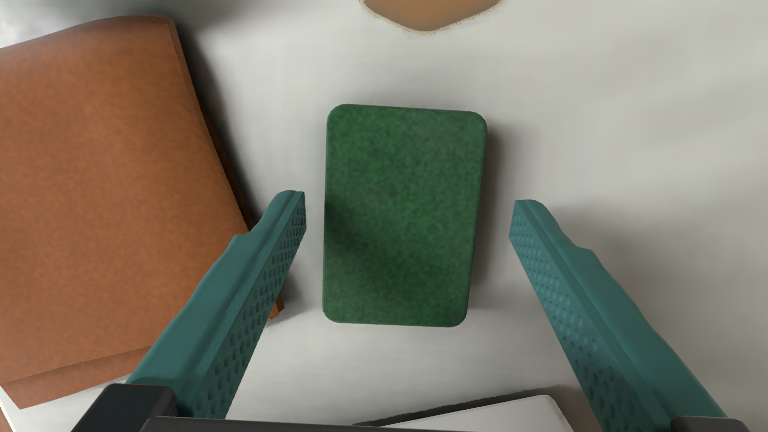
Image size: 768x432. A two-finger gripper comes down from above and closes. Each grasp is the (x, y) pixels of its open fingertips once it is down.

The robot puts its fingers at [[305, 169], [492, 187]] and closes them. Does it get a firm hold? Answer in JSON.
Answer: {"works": true}

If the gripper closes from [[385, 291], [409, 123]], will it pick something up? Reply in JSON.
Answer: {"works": false, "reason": "too_narrow"}

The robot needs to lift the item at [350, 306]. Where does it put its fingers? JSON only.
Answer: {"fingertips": [[305, 205], [488, 214]]}

